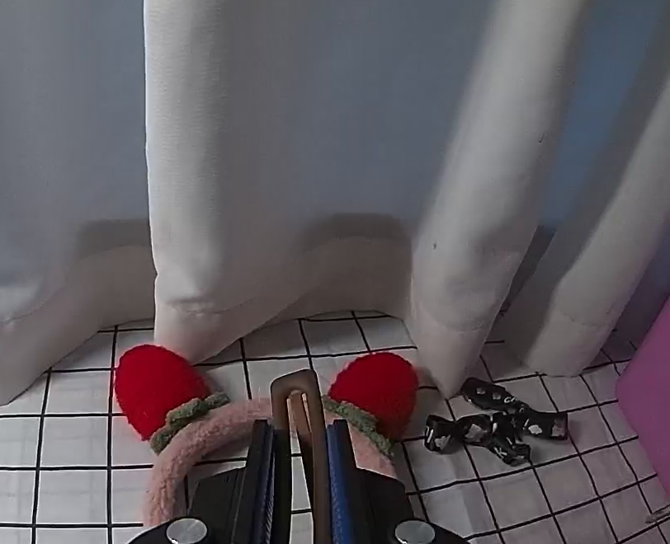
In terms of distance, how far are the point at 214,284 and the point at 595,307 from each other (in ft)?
0.845

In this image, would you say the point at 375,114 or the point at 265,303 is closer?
the point at 375,114

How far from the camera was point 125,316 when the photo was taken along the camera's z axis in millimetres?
341

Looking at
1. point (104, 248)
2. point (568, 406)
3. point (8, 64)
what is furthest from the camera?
point (568, 406)

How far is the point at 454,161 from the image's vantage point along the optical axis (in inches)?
10.41

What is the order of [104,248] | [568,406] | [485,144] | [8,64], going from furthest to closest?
[568,406] > [104,248] > [485,144] > [8,64]

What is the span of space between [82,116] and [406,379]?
0.803 feet

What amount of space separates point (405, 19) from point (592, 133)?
0.158m

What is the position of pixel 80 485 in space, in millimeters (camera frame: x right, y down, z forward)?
(-145, 121, 244)

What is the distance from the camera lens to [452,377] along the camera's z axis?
33.5 cm

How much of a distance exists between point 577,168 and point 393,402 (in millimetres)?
212

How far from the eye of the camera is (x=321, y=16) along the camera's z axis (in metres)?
0.228

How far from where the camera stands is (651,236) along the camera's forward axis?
284mm

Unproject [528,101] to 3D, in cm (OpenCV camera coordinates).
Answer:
(8.9, -7.9, 21.1)

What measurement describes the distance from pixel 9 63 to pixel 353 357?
0.287 metres

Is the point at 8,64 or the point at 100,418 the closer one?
the point at 8,64

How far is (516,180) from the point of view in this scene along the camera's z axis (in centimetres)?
24.2

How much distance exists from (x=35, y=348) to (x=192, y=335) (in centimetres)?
10.5

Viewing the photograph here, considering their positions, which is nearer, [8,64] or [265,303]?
[8,64]

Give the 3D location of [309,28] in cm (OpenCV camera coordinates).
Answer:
(-1.1, -11.8, 22.4)

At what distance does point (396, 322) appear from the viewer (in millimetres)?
397

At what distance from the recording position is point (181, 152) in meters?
0.210

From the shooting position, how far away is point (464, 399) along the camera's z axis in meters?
0.347
